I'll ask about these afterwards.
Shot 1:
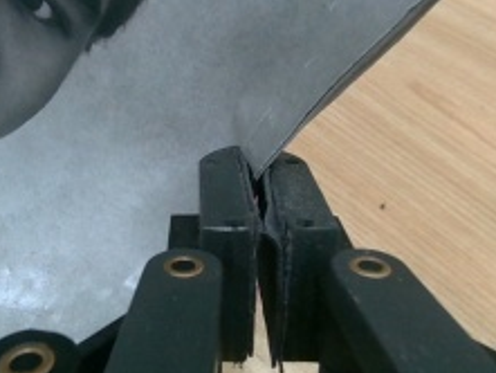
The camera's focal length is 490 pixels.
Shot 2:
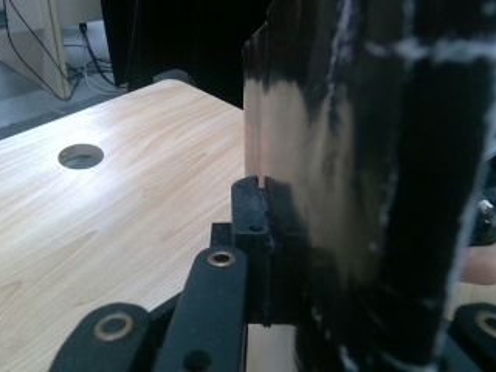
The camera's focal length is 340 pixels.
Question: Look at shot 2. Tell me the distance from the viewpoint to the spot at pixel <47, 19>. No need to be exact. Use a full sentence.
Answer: From where the picture was taken, the spot at pixel <47, 19> is about 51 in away.

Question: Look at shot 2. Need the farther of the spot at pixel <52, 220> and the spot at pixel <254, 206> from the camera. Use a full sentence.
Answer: Of the spot at pixel <52, 220> and the spot at pixel <254, 206>, the one sitting further away is the spot at pixel <52, 220>.

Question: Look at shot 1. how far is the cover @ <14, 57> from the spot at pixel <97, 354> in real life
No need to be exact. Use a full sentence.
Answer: The straight-line distance between the spot at pixel <97, 354> and the cover @ <14, 57> is 4 in.

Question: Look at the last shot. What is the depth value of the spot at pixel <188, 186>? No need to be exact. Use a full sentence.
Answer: The spot at pixel <188, 186> lies at roughly 15 in from the camera.

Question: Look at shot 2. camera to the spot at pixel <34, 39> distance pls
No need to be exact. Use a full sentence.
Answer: As far as I can tell, the spot at pixel <34, 39> is 53 in from the camera.

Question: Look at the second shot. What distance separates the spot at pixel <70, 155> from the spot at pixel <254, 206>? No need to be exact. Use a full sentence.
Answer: From the spot at pixel <70, 155> to the spot at pixel <254, 206> it is 14 in.

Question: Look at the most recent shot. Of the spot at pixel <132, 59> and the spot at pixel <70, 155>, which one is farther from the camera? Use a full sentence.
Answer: Measured from the camera, the farther of the spot at pixel <70, 155> and the spot at pixel <132, 59> is the spot at pixel <132, 59>.

